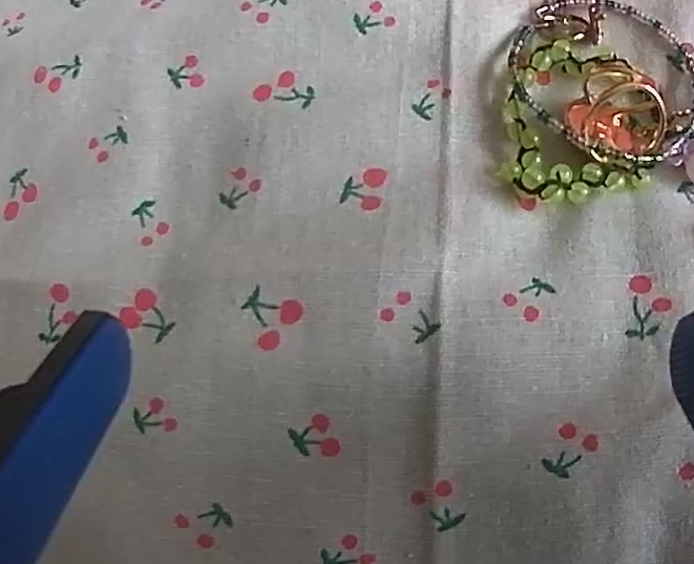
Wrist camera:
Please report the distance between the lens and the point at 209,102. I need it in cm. approx. 18.3 centimetres
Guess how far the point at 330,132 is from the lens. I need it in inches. approx. 6.9 inches
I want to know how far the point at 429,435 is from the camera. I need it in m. approx. 0.145 metres
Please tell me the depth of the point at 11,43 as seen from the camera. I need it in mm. approx. 199 millimetres
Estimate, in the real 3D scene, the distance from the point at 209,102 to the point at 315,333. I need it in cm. approx. 7.7 centimetres
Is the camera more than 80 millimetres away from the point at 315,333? yes
